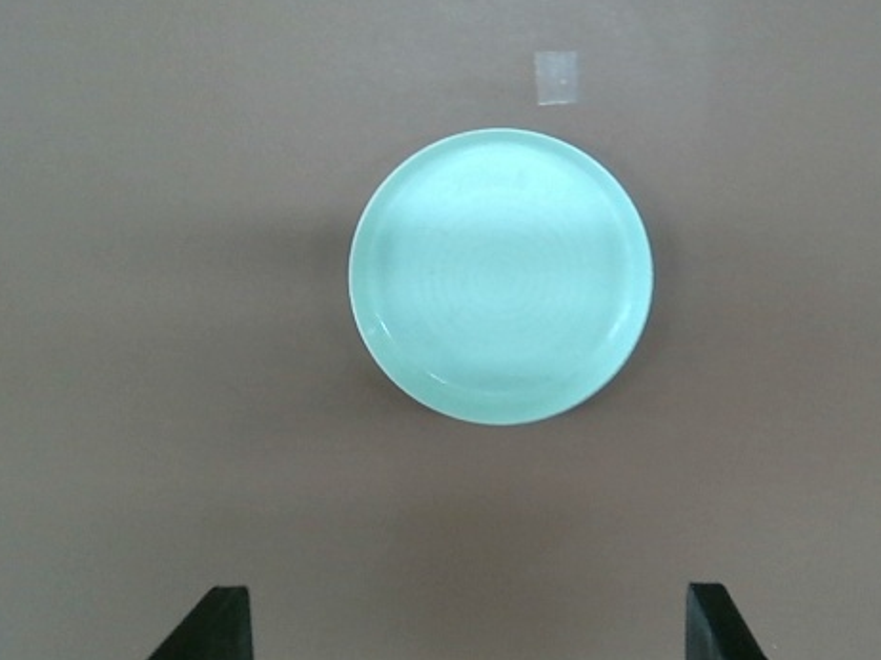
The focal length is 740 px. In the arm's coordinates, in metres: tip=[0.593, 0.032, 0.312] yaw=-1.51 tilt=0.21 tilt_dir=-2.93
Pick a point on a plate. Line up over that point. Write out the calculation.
Plate: pixel (502, 264)
Where the gripper would land: (481, 275)
Offset right in the image ≈ 0.013 m
Offset up in the image ≈ 0.007 m
Image right, in the arm's axes = (cos(yaw), sin(yaw)) = (cos(-1.51), sin(-1.51)) = (0.061, -0.998)
Image up, in the arm's axes = (-sin(yaw), cos(yaw)) = (0.998, 0.061)
Move = offset right × image right + offset up × image up = 0.013 × (0.061, -0.998) + 0.007 × (0.998, 0.061) = (0.008, -0.013) m
New position = tip + move = (0.593, 0.032) + (0.008, -0.013) = (0.601, 0.019) m
Distance to move = √(0.008² + (-0.013)²) = 0.015 m
Lined up to begin with (within 0.02 m)? 0.015 < 0.02, so yes
